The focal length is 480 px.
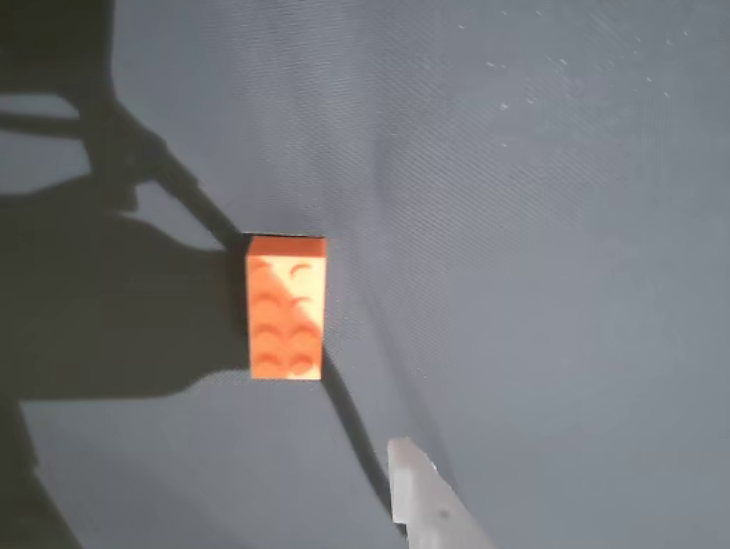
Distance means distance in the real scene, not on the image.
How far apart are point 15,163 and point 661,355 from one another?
7.18 inches

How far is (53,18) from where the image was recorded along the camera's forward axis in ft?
0.33

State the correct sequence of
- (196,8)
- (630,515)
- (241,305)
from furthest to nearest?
1. (630,515)
2. (241,305)
3. (196,8)

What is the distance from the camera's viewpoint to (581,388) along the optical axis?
0.492 feet

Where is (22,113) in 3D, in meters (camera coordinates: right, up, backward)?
(-0.080, 0.038, -0.107)

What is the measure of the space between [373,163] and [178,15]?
0.178 feet

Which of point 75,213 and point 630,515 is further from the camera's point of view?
point 630,515

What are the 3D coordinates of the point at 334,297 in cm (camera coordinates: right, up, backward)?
(-0.9, -0.6, -13.1)

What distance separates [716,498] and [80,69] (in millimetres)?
233

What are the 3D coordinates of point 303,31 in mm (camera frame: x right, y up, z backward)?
(-14, 54, -107)

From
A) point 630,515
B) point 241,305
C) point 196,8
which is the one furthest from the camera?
point 630,515

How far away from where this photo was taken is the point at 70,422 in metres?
0.14

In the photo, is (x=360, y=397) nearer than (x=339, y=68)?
No

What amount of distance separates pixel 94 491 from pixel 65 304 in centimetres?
6.7

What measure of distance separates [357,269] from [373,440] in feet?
0.19

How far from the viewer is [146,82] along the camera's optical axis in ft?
0.35

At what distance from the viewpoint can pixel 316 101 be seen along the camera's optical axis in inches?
4.43

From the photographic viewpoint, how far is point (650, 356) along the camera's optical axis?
14.8 cm

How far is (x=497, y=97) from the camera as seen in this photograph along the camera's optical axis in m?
0.12

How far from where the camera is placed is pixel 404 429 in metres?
0.15

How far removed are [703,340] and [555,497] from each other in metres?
0.07

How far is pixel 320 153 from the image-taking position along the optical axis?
117 millimetres

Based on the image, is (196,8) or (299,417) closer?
(196,8)
